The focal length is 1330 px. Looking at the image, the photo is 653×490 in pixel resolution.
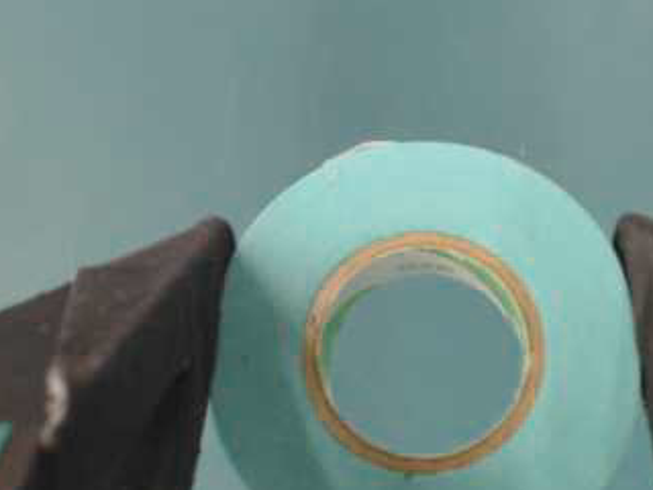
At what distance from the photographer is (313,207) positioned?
0.541 feet

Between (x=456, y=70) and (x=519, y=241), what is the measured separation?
139 mm

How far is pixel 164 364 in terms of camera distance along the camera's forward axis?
0.413 feet

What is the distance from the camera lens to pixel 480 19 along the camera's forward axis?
297 mm

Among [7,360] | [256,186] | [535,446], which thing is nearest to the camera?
[7,360]

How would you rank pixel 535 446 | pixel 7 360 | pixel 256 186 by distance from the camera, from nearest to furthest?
pixel 7 360 → pixel 535 446 → pixel 256 186

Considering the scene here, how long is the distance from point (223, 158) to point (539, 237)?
0.144 meters

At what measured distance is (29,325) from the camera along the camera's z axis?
114 mm

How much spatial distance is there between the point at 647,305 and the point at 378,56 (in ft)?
0.542

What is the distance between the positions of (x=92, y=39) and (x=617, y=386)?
19.0 cm

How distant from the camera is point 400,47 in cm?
29.7

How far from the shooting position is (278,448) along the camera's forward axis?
6.16 inches

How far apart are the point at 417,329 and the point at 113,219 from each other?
0.235ft

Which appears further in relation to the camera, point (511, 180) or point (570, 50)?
point (570, 50)

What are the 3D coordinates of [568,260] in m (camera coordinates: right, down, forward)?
(0.029, 0.002, 0.158)

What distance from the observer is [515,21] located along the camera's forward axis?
296 mm

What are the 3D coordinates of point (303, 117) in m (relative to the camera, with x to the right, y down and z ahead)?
(-0.005, -0.028, 0.295)

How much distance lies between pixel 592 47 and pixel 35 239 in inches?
5.10

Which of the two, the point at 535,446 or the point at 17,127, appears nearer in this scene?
the point at 535,446

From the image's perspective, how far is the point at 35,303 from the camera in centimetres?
12.2

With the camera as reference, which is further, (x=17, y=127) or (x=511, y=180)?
(x=17, y=127)

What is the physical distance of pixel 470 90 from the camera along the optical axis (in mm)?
291

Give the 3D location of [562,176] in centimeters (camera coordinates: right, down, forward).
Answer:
(5.0, -1.5, 28.2)
